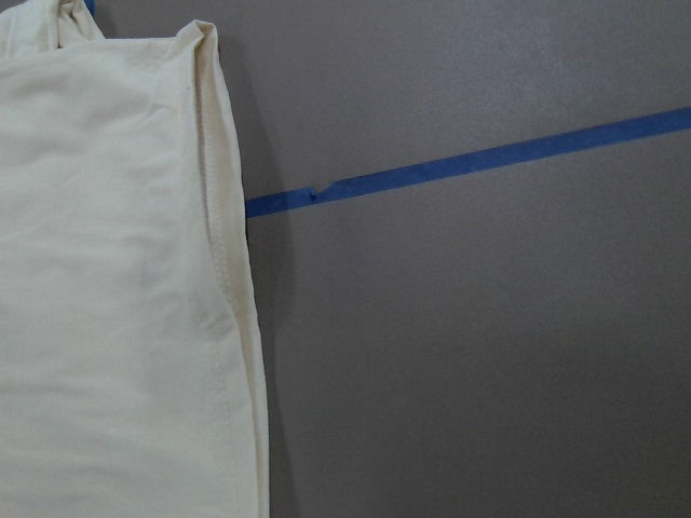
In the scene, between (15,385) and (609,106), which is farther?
(15,385)

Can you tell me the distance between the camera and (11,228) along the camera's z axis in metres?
0.275

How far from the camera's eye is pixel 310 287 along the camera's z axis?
0.240 meters

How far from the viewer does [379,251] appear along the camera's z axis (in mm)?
236

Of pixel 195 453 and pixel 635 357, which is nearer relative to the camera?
pixel 635 357

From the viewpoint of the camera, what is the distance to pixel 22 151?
291 mm

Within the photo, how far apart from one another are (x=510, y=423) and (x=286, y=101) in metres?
0.191

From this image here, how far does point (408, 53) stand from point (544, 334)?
0.153 meters

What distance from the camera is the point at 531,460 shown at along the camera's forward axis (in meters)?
0.203

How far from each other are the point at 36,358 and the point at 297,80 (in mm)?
196

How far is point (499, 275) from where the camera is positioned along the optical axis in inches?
8.73

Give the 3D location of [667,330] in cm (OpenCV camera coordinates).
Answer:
(13.1, 3.0, 20.3)

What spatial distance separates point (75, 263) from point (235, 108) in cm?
11.8

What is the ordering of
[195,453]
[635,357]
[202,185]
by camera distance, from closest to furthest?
[635,357] < [195,453] < [202,185]

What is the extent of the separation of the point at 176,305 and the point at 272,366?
0.190 ft

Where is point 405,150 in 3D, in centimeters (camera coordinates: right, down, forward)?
(2.9, -5.2, 24.4)

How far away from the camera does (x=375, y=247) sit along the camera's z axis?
9.33 inches

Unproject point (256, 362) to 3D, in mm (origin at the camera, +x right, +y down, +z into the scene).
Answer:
(-42, 49, 235)

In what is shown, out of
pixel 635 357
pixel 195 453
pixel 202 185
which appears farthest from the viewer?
pixel 202 185

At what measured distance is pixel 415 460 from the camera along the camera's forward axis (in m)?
0.212

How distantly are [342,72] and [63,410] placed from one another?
0.220 meters

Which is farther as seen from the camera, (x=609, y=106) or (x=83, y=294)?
(x=83, y=294)

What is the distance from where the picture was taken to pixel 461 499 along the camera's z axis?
20.6 centimetres
